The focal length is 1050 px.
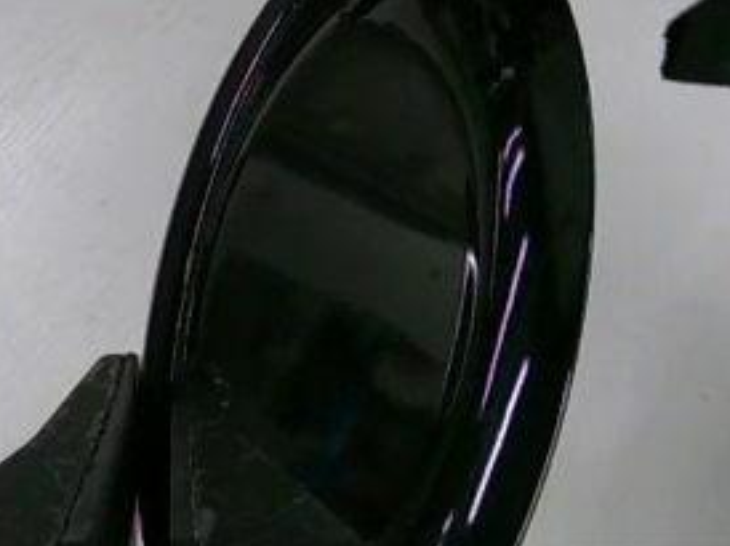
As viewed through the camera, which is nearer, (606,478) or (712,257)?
(606,478)

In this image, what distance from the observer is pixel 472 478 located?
0.713 ft

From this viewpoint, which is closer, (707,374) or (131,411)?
(131,411)

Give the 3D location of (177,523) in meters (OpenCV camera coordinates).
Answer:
(-0.016, 0.021, 0.087)

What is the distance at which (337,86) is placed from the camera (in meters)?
0.172

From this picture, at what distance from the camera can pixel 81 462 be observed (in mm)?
99

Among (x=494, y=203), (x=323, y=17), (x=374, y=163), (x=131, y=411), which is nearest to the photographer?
(x=131, y=411)

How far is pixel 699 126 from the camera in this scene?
62.4 cm

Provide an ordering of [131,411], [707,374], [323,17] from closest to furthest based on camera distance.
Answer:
[131,411] → [323,17] → [707,374]

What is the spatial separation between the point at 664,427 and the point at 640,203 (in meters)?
0.118

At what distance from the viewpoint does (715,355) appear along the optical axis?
586mm

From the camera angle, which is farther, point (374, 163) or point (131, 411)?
point (374, 163)

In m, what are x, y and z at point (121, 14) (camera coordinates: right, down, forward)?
(-0.106, -0.113, 0.445)

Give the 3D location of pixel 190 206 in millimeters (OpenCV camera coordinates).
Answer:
(-22, -8, 130)

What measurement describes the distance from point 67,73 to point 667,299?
0.334 m

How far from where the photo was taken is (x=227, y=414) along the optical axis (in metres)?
0.118

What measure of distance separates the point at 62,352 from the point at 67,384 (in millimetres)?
13

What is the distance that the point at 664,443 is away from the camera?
1.815 feet

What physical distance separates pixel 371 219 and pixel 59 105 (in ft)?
0.891

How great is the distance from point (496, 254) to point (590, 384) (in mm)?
331

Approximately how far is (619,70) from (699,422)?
0.193 metres

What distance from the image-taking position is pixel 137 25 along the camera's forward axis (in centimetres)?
44.8

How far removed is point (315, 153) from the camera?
17.3cm
